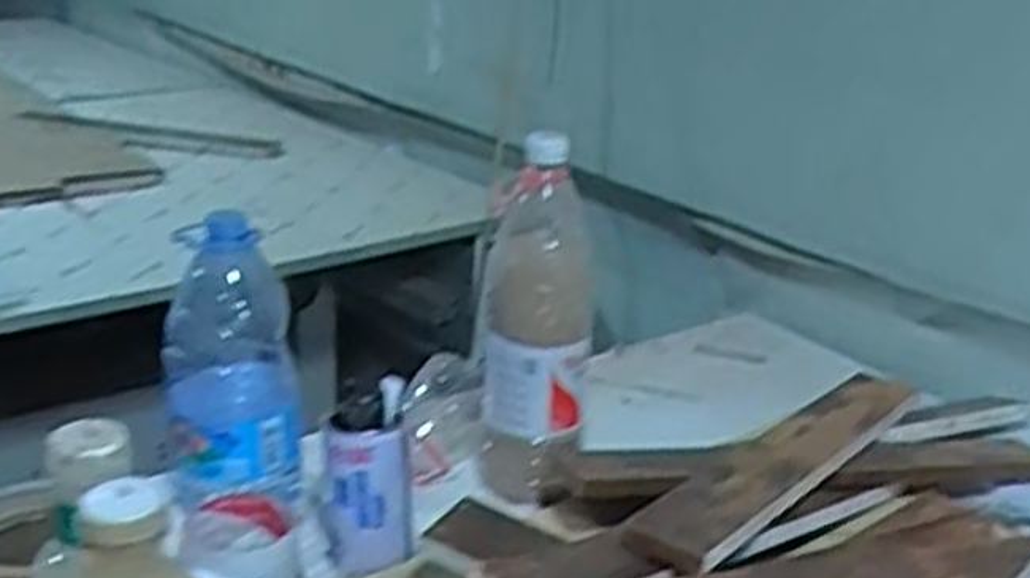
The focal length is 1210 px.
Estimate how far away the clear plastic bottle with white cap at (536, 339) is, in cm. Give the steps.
Endpoints: (541, 130), (534, 502)
Physical size ≈ 30.8 cm
Apparent size = √((541 - 534)² + (502 - 130)²) = 372 px
Distance from the camera = focal length × physical size / apparent size = 1210 × 30.8 / 372 = 100.2 cm
